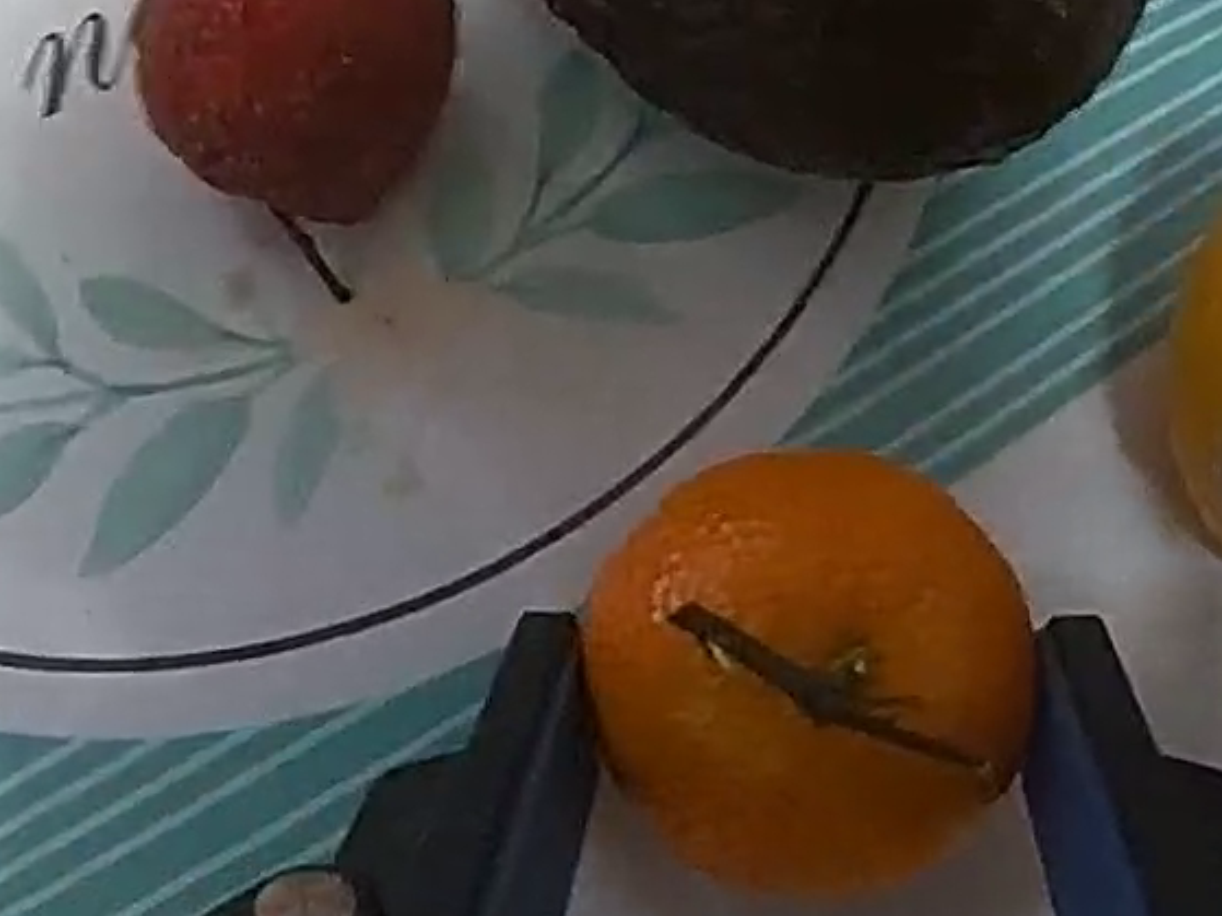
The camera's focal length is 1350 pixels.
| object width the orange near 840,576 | 3.8 cm |
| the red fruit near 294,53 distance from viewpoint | 11.6 cm |
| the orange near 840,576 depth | 10.9 cm |
